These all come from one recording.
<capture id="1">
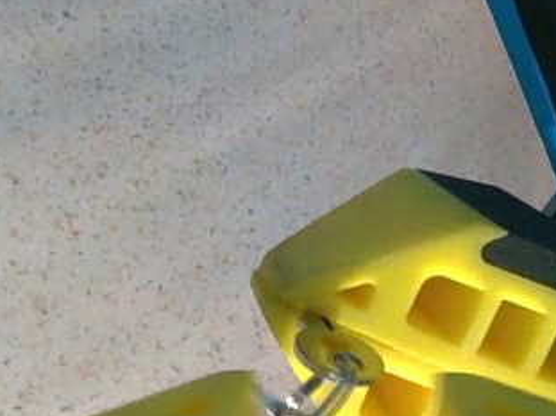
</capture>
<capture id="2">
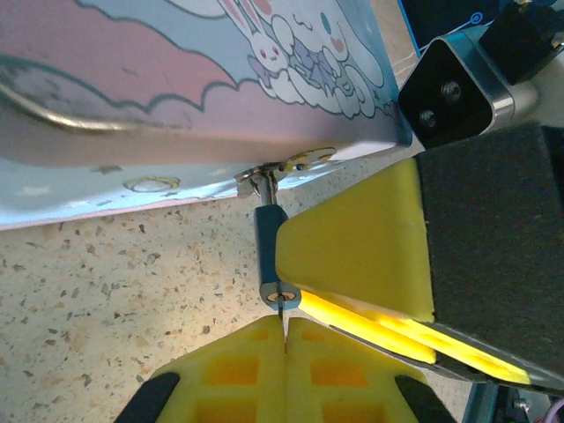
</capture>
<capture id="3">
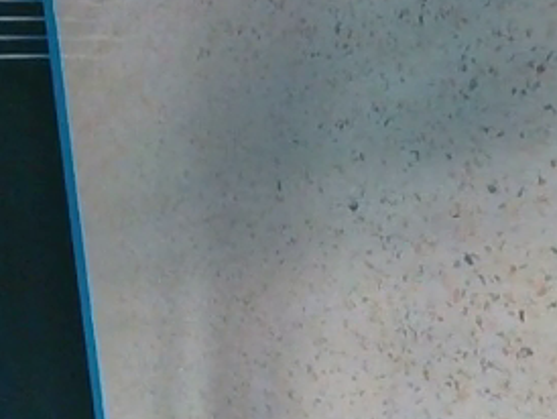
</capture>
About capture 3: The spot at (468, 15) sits 0.27 m from the camera.
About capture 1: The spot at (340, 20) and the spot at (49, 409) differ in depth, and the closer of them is the spot at (49, 409).
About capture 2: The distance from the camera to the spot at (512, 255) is 0.06 m.
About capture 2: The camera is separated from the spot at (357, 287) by 0.07 m.
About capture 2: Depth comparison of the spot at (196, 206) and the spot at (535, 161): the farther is the spot at (196, 206).
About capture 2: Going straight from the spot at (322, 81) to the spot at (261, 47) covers 0.03 m.
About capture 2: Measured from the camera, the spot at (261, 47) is 0.09 m away.
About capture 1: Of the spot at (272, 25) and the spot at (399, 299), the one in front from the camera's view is the spot at (399, 299).
